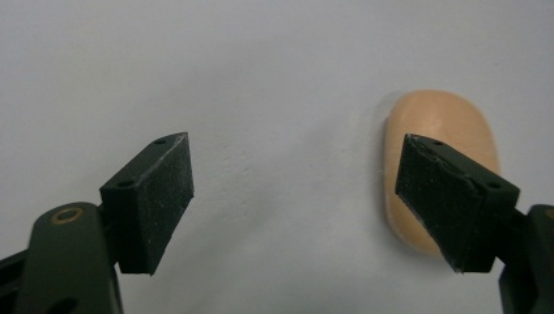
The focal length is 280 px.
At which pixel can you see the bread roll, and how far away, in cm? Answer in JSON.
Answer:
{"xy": [439, 119], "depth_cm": 14.9}

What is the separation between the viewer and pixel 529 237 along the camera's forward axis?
0.206 feet

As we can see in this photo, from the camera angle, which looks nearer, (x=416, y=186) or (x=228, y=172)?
(x=416, y=186)

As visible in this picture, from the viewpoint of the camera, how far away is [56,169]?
146 millimetres

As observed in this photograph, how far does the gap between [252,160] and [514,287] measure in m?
0.12

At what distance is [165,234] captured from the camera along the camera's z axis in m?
0.08

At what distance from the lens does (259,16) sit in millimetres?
198

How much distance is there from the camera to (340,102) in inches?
6.94

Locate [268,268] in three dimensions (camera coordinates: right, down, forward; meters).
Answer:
(-0.004, 0.054, 0.137)

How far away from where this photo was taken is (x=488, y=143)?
5.72 inches

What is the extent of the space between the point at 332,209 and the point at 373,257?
0.100ft

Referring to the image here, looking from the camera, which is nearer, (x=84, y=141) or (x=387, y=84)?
(x=84, y=141)

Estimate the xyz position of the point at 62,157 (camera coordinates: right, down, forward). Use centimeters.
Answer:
(-11.4, 0.0, 14.9)

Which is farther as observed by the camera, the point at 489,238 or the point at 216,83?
the point at 216,83

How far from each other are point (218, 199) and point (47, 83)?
12.4cm

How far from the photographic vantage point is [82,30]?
0.593 ft

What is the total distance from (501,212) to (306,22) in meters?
0.17

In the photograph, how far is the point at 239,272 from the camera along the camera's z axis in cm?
13.5
